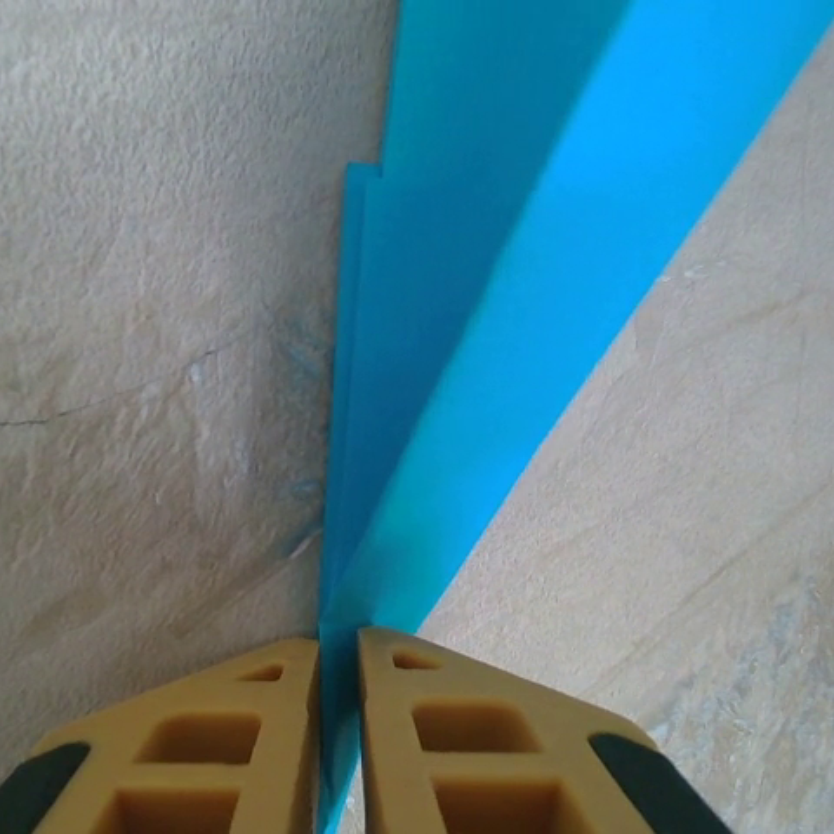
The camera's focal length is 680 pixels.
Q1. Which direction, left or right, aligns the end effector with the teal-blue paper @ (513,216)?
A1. right

